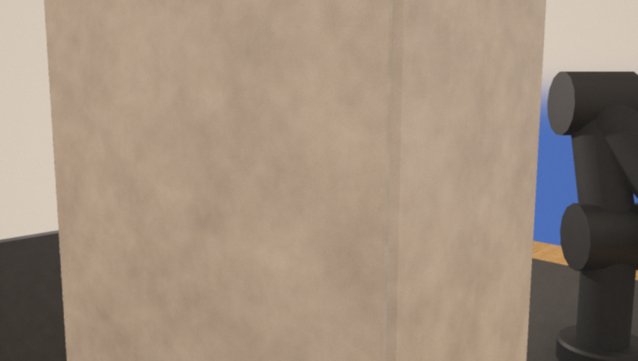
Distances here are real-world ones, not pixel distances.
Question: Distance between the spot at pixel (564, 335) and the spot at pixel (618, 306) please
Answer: 10.0 cm

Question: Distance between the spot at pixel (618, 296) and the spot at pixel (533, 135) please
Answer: 51.4 cm

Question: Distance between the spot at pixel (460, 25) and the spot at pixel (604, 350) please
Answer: 70.2 cm

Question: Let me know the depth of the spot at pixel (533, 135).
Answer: 50.8 cm

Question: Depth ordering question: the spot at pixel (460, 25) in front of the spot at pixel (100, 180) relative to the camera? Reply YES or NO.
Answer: YES

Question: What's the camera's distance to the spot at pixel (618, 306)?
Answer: 90.9 cm

